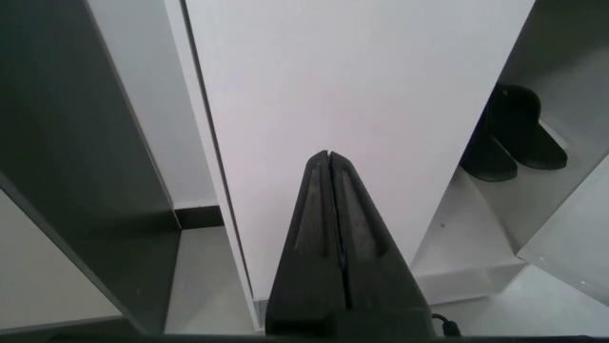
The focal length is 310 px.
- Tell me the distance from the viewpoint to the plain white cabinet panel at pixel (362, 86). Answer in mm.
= 277
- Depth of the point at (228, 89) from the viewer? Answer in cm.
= 26.4
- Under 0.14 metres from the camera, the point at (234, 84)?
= no
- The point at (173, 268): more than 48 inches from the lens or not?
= no
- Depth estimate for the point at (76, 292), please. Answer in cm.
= 43.3
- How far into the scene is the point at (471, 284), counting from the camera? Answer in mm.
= 627
